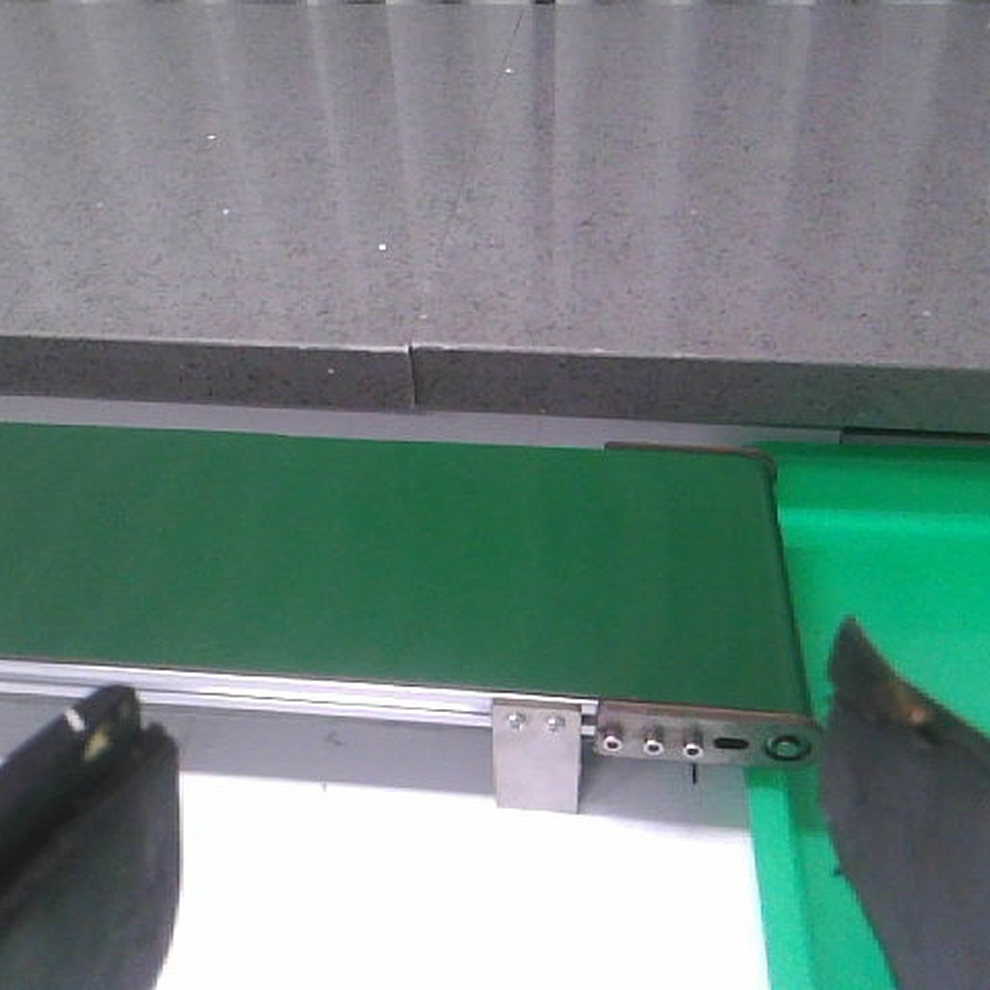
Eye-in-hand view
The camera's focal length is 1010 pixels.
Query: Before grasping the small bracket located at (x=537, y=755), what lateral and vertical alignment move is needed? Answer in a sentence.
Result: Getting the TCP in line with the small bracket located at (x=537, y=755) takes 2.1 centimeters right and 17.1 centimeters down.
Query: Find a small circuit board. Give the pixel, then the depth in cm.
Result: There isn't a small circuit board in this view.
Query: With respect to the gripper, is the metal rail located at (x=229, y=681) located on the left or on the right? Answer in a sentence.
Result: Relative to the gripper, the metal rail located at (x=229, y=681) is on the left.
